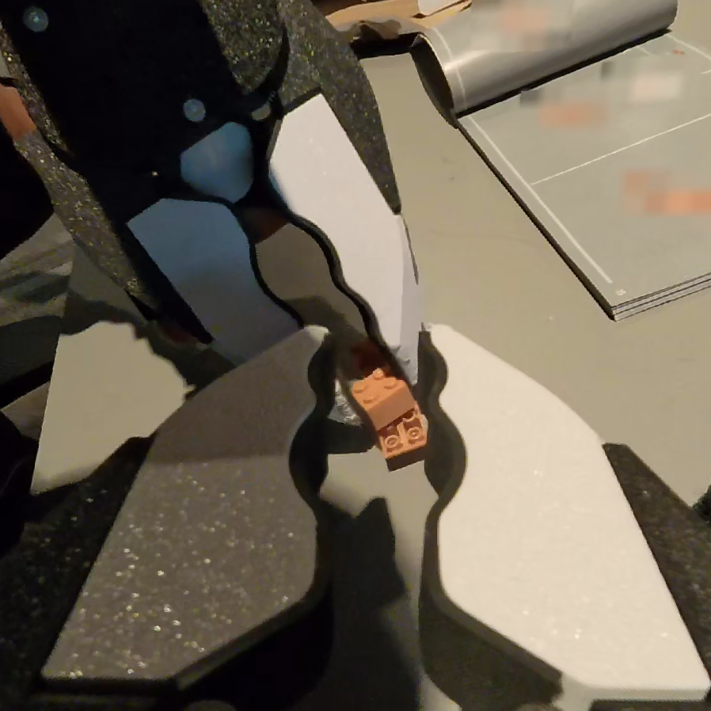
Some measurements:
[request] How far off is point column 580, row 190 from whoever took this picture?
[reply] 28.0 centimetres
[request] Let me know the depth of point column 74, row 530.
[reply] 7.9 centimetres
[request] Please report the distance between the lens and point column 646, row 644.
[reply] 6.5 centimetres
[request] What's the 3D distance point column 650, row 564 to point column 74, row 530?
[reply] 7.0 centimetres
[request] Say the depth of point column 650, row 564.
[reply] 7.4 centimetres
